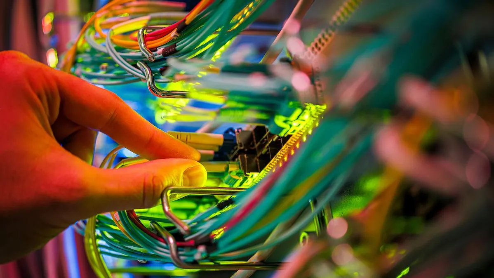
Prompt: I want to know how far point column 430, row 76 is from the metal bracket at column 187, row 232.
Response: 135 mm

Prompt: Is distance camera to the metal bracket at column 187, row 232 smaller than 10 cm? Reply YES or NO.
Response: NO

